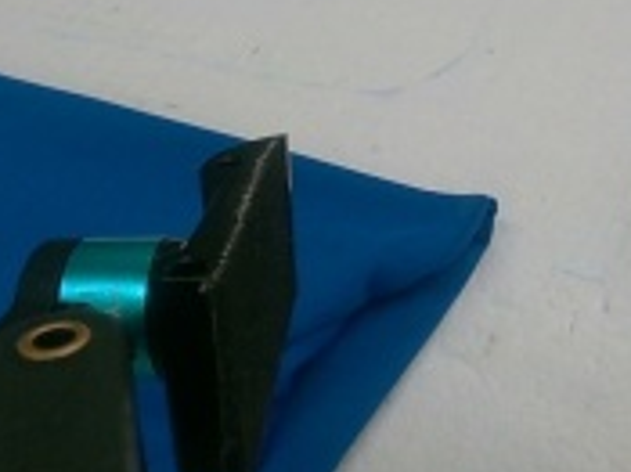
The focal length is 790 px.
**Question:** Which sits in front relative to the camera, point (x=12, y=333) or point (x=344, y=243)?
**Answer:** Point (x=12, y=333).

**Question:** Please compare point (x=564, y=297) and point (x=63, y=290) and say which is nearer to the camera.
**Answer:** Point (x=63, y=290).

**Question:** In terms of distance from the camera, does point (x=257, y=210) exceed point (x=138, y=142)? Answer yes or no.
**Answer:** No.

**Question:** What distance separates point (x=37, y=279) from the camera?
**Answer:** 8.6cm.

